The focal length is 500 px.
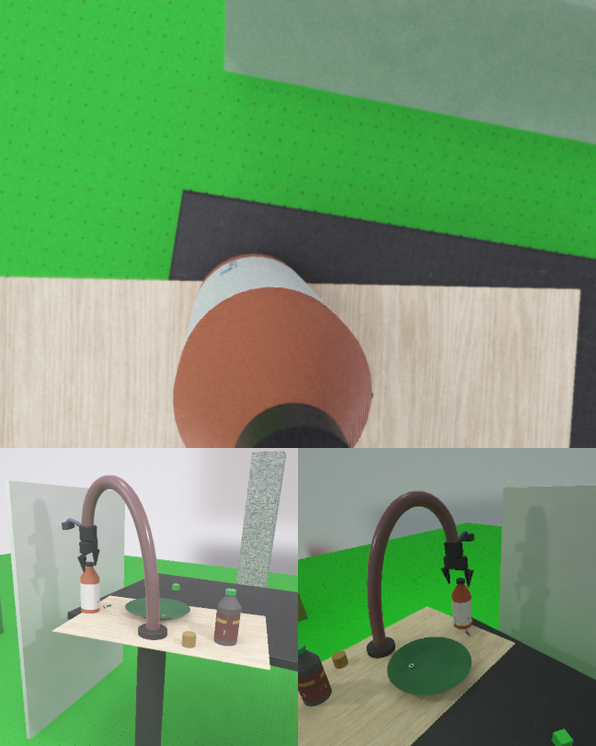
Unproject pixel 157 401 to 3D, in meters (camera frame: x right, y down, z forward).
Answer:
(-0.081, 0.102, 0.285)

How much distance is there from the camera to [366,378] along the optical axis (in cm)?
16.7

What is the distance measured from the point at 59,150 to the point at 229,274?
2.486 feet

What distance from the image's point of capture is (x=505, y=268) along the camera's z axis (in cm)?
31.4

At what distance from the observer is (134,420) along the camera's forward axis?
283mm

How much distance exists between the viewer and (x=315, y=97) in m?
0.927

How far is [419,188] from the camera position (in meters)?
0.967

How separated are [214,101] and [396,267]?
680 mm

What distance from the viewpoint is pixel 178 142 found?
2.935 feet

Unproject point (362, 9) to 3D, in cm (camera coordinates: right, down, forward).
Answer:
(6.9, -23.3, 54.7)

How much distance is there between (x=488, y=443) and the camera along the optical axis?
317mm

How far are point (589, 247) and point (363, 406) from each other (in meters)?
1.033

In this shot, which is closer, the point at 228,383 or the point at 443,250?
the point at 228,383

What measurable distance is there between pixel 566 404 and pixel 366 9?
42.2 centimetres

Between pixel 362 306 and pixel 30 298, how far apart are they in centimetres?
18.9

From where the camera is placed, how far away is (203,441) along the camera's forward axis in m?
0.148

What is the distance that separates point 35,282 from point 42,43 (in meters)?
0.738

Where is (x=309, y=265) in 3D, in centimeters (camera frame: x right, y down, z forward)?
(0.7, 2.4, 29.5)

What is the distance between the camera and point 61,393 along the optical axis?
27.6 centimetres
